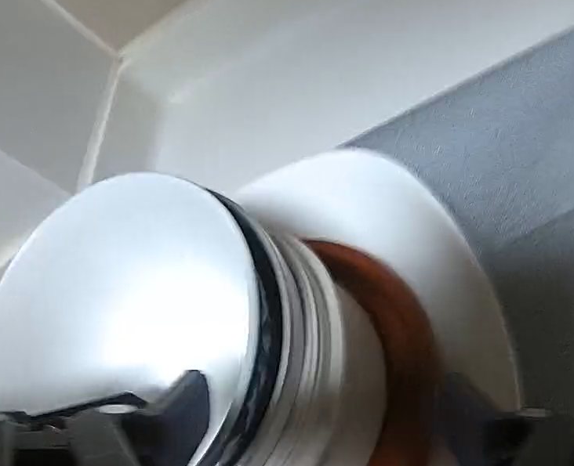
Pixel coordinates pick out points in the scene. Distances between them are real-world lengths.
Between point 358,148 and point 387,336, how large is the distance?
0.12 meters

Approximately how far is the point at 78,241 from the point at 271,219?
110mm

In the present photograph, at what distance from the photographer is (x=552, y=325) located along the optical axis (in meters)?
0.20

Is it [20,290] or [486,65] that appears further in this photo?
[486,65]

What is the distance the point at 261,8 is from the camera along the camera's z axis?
0.41 m

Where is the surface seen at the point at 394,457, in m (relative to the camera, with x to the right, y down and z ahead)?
(0.035, 0.075, 0.182)

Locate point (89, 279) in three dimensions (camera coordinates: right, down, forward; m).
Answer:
(-0.066, 0.015, 0.186)

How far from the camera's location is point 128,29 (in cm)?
43.3

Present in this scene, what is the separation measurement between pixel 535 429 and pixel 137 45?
17.08 inches

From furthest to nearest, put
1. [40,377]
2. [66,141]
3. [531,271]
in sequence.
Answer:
1. [66,141]
2. [531,271]
3. [40,377]

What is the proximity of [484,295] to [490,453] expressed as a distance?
0.330 ft

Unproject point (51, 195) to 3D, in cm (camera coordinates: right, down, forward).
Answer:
(-16.1, -2.6, 37.5)

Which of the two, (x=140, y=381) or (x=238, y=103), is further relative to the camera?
(x=238, y=103)

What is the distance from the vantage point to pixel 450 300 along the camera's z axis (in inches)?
7.74

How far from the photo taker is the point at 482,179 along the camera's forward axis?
0.801 ft

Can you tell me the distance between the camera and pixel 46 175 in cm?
36.3

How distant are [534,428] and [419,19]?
0.30 m

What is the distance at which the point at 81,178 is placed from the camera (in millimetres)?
384

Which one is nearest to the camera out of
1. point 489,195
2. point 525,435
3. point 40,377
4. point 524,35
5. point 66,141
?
point 525,435

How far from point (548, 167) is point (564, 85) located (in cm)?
4.4

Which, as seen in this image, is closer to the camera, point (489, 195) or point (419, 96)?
point (489, 195)

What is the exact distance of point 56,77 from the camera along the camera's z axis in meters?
0.39

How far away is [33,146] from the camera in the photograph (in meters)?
0.36
